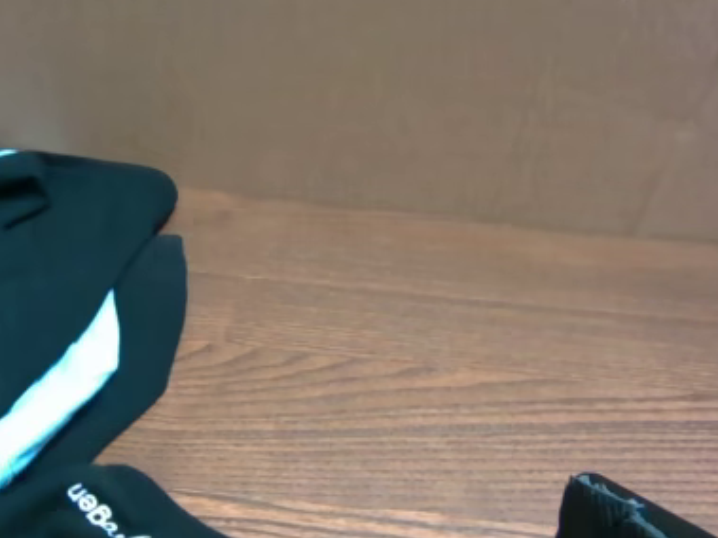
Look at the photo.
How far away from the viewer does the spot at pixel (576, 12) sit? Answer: Its depth is about 538 mm.
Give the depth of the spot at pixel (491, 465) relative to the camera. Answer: It's roughly 343 mm from the lens.
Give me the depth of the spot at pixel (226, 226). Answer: I'd say 540 mm.
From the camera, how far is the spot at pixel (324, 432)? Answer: 341 mm.
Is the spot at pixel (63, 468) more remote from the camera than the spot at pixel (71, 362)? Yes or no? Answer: no
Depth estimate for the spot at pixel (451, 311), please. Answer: Maybe 478 mm.
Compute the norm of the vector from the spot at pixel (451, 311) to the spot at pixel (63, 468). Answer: About 302 mm.
